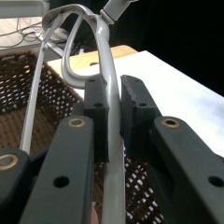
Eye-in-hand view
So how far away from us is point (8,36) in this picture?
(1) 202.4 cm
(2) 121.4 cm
1
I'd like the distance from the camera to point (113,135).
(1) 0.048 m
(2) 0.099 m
2
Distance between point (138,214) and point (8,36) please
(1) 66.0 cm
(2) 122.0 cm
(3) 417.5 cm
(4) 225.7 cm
4
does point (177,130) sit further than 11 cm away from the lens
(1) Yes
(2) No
2
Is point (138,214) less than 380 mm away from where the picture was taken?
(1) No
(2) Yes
2
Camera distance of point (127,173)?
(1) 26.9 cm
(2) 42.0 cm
1
